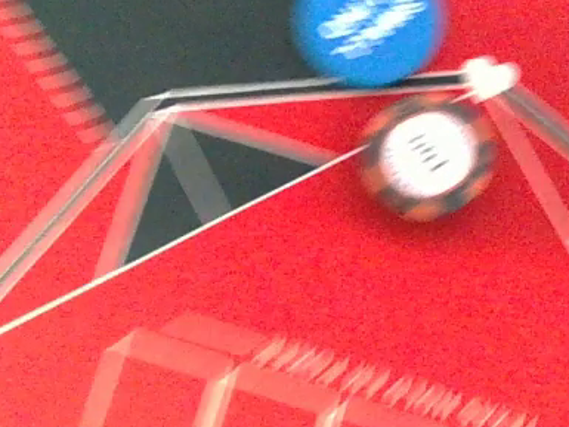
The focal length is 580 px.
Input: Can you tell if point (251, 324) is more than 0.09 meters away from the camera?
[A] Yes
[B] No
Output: [A] Yes
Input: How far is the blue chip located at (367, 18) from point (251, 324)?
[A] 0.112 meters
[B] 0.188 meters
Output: [A] 0.112 meters
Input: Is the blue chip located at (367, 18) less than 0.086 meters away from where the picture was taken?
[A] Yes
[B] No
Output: [B] No
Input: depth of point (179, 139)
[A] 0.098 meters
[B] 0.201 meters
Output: [B] 0.201 meters
